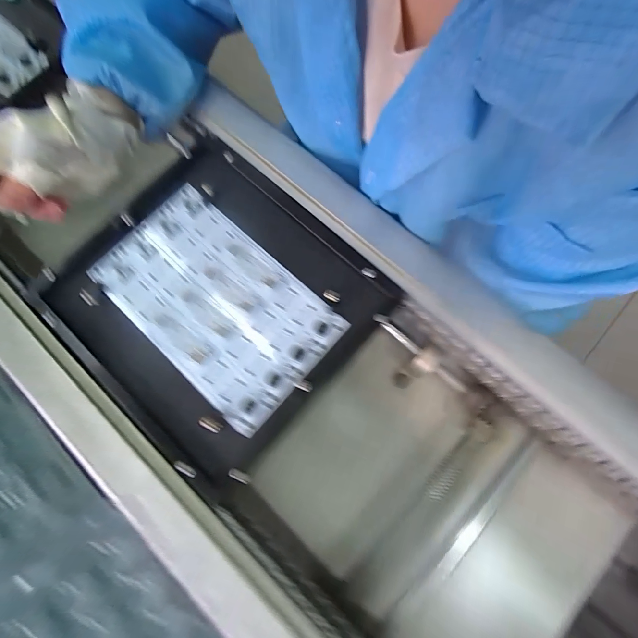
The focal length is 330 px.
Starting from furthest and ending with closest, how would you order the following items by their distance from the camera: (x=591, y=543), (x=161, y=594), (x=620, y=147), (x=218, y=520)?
(x=591, y=543), (x=218, y=520), (x=161, y=594), (x=620, y=147)

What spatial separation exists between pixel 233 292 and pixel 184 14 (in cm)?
26.9

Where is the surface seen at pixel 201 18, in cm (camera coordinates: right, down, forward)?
(-11.7, -29.9, 32.4)

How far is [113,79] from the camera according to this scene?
28.9cm

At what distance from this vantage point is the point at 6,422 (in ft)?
0.881

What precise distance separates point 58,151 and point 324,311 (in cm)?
26.0

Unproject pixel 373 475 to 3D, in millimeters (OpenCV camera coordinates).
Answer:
(59, 170, 353)

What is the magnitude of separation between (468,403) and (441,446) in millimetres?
54

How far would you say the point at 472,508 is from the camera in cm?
32.6

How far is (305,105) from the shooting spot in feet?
0.908

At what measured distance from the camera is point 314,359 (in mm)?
284

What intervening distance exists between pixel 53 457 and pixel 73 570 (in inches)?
3.33

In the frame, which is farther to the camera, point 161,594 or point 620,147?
point 161,594

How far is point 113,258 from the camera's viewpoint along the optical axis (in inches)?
12.18

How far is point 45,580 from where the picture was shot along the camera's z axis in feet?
0.750

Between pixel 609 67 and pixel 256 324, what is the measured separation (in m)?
0.257

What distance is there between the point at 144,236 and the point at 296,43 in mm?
207

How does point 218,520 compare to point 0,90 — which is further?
point 0,90

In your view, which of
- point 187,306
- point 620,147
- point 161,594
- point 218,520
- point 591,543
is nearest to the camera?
point 620,147

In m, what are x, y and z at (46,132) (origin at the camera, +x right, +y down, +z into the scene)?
(-0.224, -0.153, 0.268)

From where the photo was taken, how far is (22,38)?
1.240 feet

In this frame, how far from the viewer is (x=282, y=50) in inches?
9.82

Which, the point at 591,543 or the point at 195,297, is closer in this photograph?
the point at 195,297
